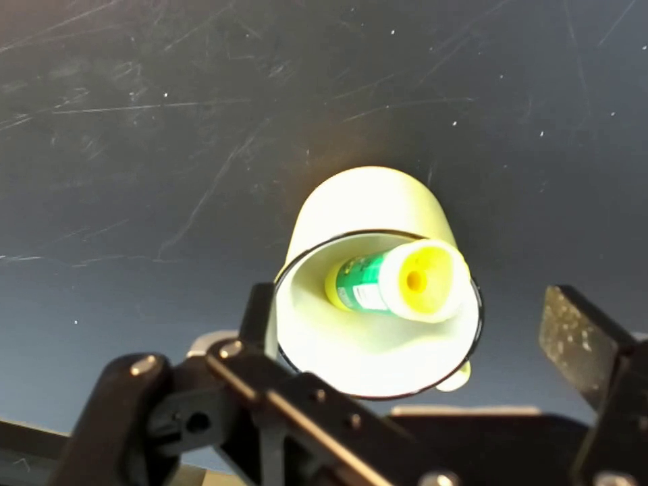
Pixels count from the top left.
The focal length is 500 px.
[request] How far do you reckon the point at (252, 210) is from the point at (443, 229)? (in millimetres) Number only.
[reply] 118
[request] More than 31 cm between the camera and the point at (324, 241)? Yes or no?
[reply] no
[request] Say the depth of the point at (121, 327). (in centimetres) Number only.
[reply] 34.7
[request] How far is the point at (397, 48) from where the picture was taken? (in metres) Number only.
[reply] 0.243
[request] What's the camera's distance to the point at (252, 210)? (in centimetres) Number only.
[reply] 29.4
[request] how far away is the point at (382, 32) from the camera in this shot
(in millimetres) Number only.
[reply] 240
